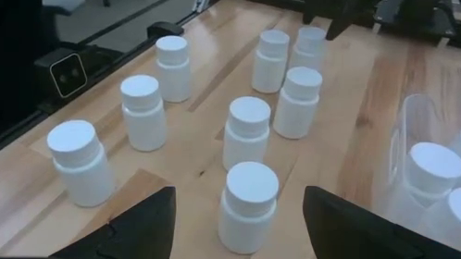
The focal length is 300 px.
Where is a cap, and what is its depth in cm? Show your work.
Position in the image: (251, 180)
Edge pixels: (225, 189), (278, 189)
Apparent size = 278 − 225 = 53 px
Physical size ≈ 3.5 cm
Depth = focal length × physical size / apparent size = 300 × 3.5 / 53 = 19.8 cm
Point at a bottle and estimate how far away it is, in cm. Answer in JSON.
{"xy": [80, 162], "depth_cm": 22.9}
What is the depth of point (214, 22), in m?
0.547
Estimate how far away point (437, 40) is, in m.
0.506
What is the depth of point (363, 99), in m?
0.395
